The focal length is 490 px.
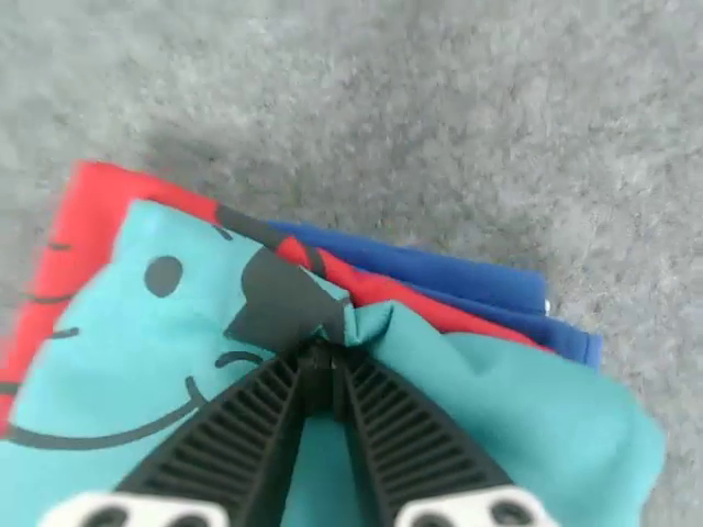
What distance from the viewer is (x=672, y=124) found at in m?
0.209

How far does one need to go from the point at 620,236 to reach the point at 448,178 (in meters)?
0.074

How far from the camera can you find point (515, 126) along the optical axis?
20.0 cm

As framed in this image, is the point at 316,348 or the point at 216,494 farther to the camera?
the point at 316,348

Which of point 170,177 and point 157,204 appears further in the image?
point 170,177

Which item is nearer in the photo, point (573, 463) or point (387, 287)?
point (573, 463)

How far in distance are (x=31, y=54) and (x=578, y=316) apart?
0.228m

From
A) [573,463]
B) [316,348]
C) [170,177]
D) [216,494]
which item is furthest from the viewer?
[170,177]

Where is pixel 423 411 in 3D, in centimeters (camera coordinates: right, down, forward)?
(1.2, 3.0, 10.0)

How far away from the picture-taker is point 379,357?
120 mm

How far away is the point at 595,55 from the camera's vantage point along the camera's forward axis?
0.208 metres

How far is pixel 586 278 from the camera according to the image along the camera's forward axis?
196 millimetres

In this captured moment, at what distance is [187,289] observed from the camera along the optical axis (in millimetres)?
120

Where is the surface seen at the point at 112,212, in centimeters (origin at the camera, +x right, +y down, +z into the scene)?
(-6.8, -1.4, 13.6)

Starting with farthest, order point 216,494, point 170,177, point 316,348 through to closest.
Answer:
point 170,177, point 316,348, point 216,494

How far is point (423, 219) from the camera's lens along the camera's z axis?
7.52 inches

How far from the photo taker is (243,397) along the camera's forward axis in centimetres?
10.4

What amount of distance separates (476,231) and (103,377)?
136 millimetres

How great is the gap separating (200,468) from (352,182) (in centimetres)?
12.6

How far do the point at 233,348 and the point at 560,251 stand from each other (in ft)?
0.445

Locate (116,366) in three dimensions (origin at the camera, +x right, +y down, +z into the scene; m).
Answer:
(-0.058, 0.024, 0.117)

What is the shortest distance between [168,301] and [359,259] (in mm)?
58

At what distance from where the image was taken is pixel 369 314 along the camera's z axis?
120 mm
